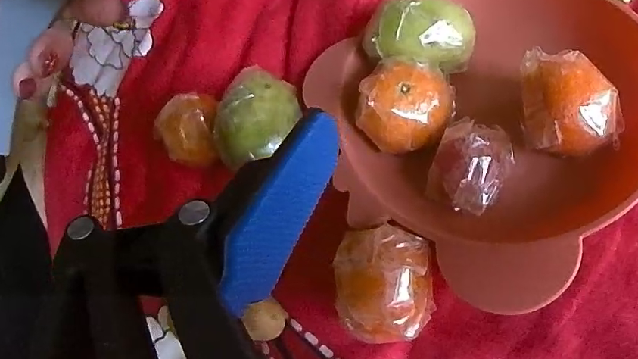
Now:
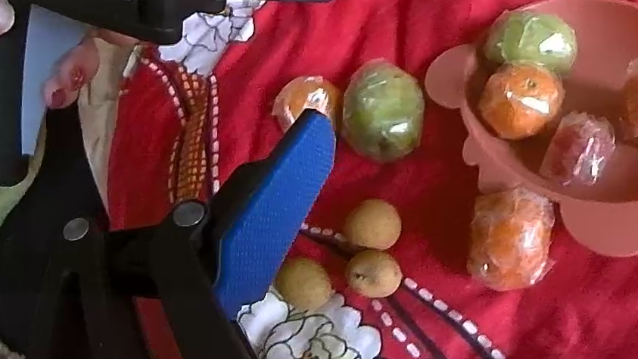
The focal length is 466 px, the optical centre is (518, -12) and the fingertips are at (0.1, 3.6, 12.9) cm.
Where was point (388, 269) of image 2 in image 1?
[263, 312]
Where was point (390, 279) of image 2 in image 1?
[267, 322]
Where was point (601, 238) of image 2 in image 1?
[483, 291]
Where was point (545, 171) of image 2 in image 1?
[431, 195]
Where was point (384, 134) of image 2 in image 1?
[252, 157]
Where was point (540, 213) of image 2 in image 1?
[407, 260]
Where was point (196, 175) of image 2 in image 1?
[103, 207]
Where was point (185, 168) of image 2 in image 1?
[95, 200]
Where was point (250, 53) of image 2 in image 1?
[147, 69]
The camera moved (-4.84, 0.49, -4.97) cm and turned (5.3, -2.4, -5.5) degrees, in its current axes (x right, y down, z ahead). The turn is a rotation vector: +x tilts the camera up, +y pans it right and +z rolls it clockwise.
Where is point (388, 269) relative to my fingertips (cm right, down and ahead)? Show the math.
Match in image 1: (263, 312)
Lens distortion: too large to triangulate
Depth: about 16.9 cm
Right of the camera: about -5.6 cm
Down from the camera: about 12.2 cm
Offset = (right, down, depth) - fingertips = (-5.6, 12.2, 16.9) - (0.1, 3.6, 12.9) = (-5.7, 8.6, 4.0) cm
Would the fingertips close on that exact spot? no
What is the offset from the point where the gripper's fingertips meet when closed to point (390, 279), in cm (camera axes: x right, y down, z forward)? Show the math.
Match in image 1: (267, 322)
Lens distortion: too large to triangulate
Depth: about 16.7 cm
Right of the camera: about -5.5 cm
Down from the camera: about 12.6 cm
Offset = (right, down, depth) - fingertips = (-5.5, 12.6, 16.7) - (0.1, 3.6, 12.9) = (-5.6, 9.0, 3.8) cm
Would the fingertips close on that exact spot? no
